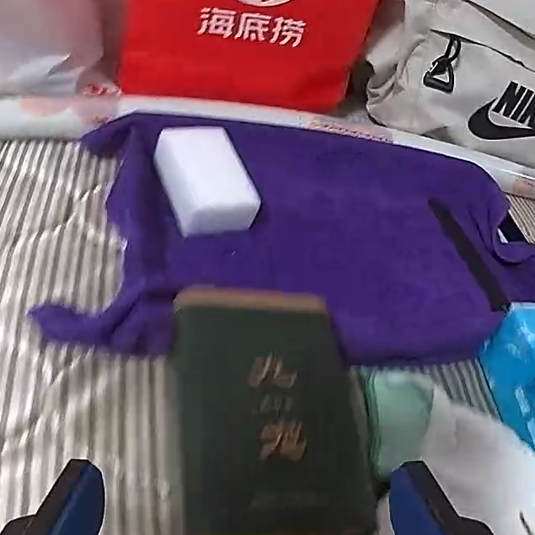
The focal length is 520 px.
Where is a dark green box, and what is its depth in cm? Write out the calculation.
Position in the image: (269, 434)
Opposite edges: (177, 431), (365, 423)
Size in the image = √((365 − 177)² + (431 − 423)²) = 188 px
Real size ≈ 8.1 cm
Depth = focal length × real size ÷ size in the image = 520 × 8.1 ÷ 188 = 22.4 cm
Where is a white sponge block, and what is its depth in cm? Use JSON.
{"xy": [207, 179], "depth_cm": 33.8}
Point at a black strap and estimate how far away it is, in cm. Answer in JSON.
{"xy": [467, 257], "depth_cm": 40.9}
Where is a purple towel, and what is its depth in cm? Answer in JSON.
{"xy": [340, 223], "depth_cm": 39.6}
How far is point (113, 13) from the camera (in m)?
0.408
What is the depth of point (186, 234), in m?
0.341
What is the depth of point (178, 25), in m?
0.399
